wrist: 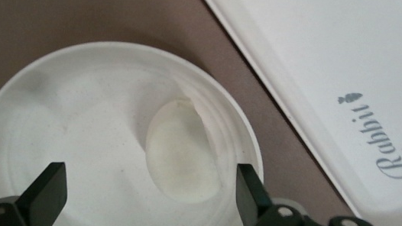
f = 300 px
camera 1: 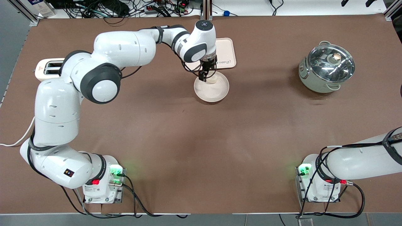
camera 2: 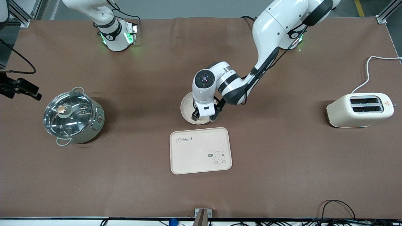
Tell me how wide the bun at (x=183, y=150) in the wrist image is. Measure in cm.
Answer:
4.1cm.
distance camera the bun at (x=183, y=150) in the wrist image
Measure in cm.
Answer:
18.0cm.
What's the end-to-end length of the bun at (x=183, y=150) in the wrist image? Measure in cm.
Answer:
6.4cm.
